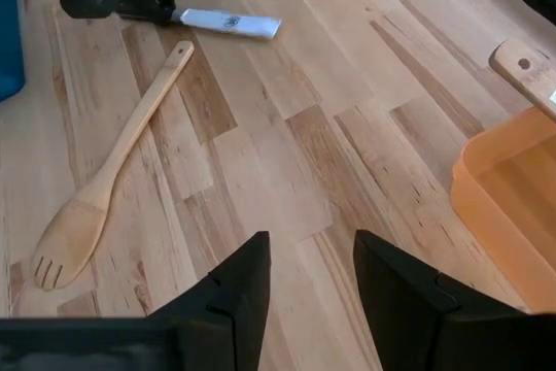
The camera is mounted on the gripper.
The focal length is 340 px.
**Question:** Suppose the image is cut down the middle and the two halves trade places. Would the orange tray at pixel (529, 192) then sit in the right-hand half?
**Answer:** No

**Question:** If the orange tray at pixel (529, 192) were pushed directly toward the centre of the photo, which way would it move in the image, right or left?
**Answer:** Left

